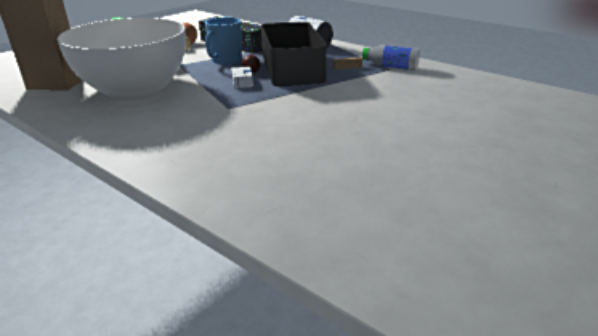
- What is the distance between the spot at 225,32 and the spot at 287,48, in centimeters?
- ~20.7 cm
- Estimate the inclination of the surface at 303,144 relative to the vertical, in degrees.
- ~90°
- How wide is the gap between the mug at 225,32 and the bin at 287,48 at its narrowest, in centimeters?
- ~4.7 cm
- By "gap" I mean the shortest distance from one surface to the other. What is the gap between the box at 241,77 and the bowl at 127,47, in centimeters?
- ~10.3 cm
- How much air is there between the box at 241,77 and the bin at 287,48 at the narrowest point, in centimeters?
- ~4.1 cm
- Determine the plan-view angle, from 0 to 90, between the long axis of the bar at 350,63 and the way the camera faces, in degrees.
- ~81°
